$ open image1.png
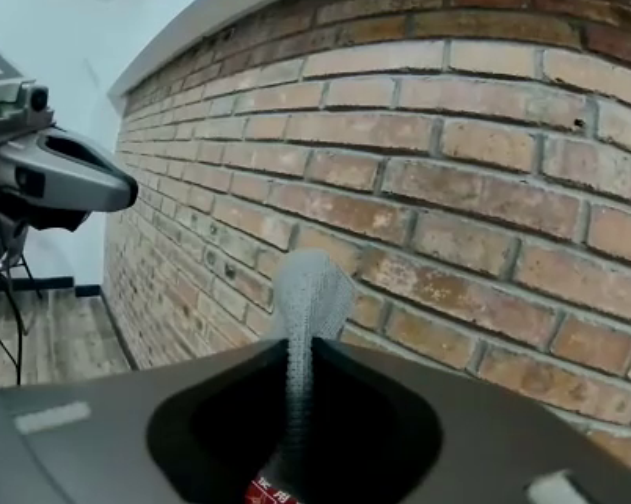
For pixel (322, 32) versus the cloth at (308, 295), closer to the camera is the cloth at (308, 295).
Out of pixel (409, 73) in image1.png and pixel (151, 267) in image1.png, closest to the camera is pixel (409, 73) in image1.png.
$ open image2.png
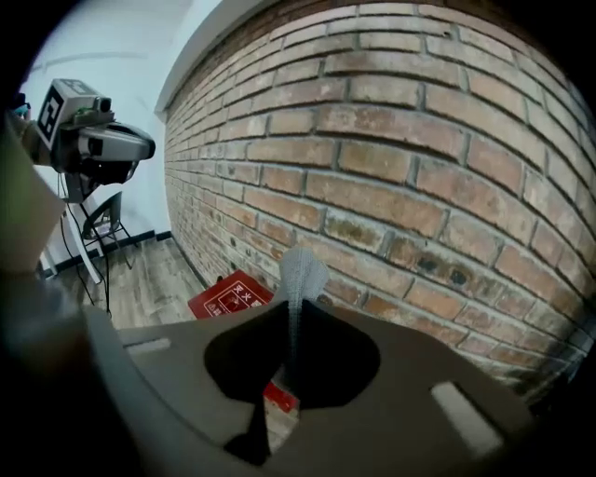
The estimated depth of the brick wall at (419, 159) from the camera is 0.15 metres.
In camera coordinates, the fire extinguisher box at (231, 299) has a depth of 0.34 metres.
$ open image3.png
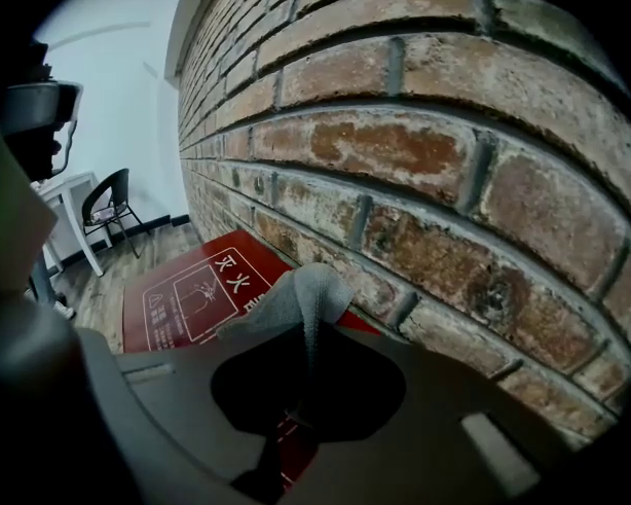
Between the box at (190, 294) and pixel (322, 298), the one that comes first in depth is pixel (322, 298).
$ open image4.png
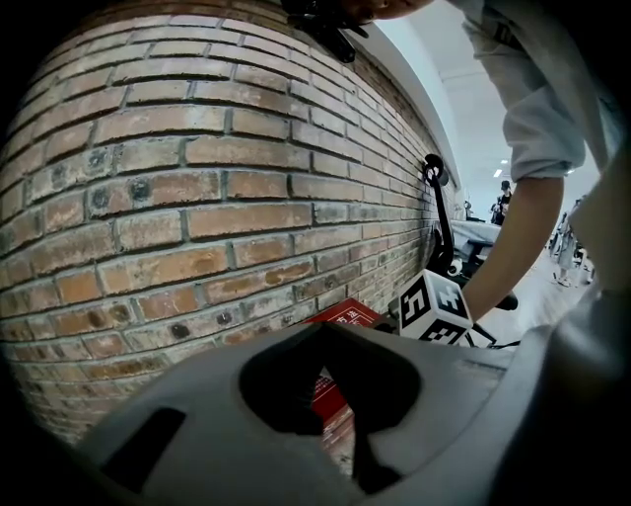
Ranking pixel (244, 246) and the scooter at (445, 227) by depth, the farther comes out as the scooter at (445, 227).
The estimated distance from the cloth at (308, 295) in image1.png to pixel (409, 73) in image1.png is 0.33 metres.
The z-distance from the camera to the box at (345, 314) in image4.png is 0.37 metres.
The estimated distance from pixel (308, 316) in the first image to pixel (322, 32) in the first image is 0.47 metres.
